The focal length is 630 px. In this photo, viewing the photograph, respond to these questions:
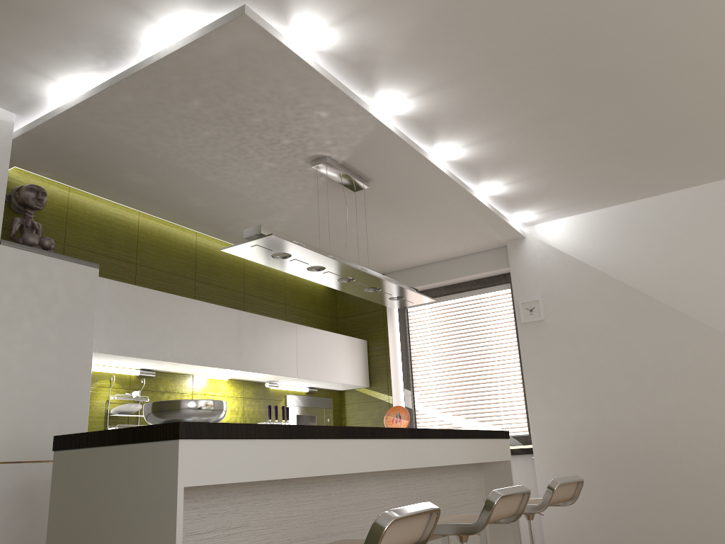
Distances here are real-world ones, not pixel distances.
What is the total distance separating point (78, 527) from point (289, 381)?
2958 millimetres

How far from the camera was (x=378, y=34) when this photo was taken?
8.94 feet

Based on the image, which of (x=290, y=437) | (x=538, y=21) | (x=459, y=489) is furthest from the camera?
(x=459, y=489)

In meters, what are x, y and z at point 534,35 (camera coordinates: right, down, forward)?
(0.76, -1.05, 2.79)

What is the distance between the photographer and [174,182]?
12.5 feet

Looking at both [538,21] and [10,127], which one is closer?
[538,21]

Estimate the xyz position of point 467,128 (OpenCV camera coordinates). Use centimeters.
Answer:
(59, -81, 355)

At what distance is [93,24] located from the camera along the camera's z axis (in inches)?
101

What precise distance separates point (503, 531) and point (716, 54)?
3116 millimetres

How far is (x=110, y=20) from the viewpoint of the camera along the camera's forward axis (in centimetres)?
255

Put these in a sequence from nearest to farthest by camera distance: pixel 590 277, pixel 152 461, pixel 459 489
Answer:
pixel 152 461 → pixel 459 489 → pixel 590 277

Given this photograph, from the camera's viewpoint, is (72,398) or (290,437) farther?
(72,398)

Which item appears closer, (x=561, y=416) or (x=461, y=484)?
(x=461, y=484)

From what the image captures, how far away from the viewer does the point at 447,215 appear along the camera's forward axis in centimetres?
458

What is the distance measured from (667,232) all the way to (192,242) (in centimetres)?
349

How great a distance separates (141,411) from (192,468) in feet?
7.34

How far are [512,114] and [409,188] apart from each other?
89 cm

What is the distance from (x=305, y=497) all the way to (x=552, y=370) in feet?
8.84

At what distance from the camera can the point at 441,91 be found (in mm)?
3173

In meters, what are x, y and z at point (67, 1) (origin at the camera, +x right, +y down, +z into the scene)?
(-1.15, -1.05, 2.44)

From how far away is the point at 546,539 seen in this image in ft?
14.9

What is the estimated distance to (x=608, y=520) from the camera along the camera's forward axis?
4.36 meters

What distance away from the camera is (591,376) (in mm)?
4630
